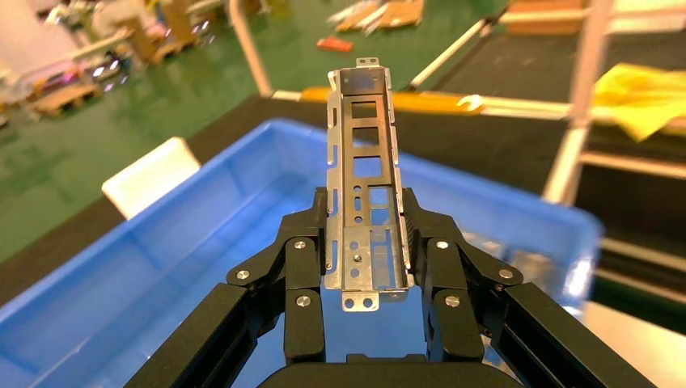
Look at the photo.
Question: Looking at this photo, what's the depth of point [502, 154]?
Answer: 46.7 cm

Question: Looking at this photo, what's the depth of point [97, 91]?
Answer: 452.3 cm

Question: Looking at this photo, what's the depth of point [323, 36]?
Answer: 463.8 cm

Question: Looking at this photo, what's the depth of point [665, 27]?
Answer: 113.7 cm

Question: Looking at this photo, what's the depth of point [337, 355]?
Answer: 28.4 cm

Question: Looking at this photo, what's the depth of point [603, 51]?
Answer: 42.7 cm

